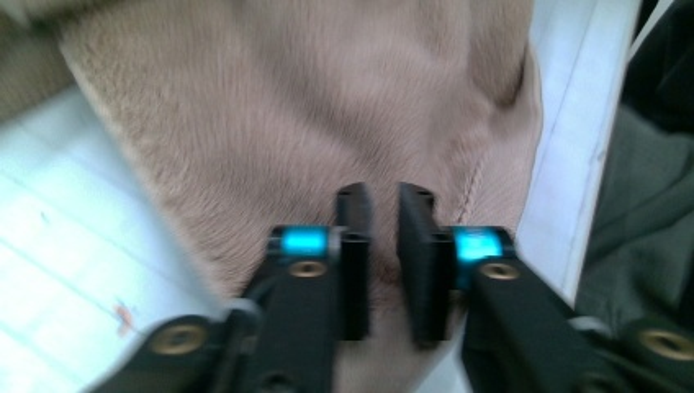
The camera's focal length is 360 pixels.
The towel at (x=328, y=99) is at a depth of 14 centimetres.
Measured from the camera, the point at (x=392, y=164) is 13 centimetres away.
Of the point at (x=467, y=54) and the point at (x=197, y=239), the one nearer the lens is the point at (x=197, y=239).
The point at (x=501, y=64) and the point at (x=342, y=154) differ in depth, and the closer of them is the point at (x=342, y=154).
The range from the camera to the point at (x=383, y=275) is 11 centimetres.
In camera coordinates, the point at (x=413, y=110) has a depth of 15 centimetres.
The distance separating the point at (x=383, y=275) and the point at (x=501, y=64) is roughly 12 centimetres.
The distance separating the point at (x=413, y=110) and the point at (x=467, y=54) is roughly 5 centimetres.
